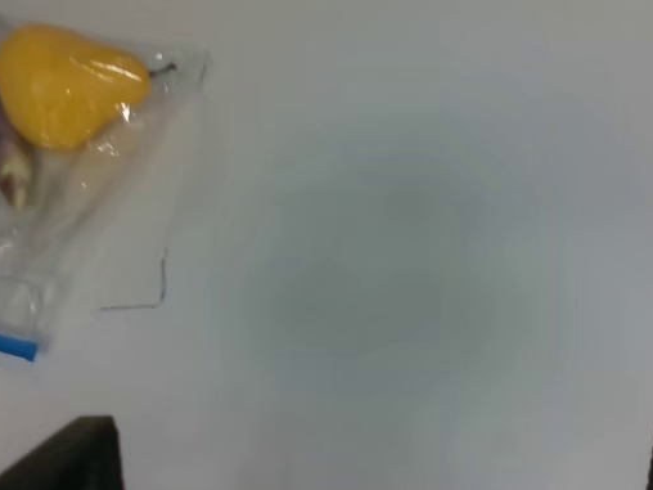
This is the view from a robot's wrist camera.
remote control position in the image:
not in the image
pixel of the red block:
not in view
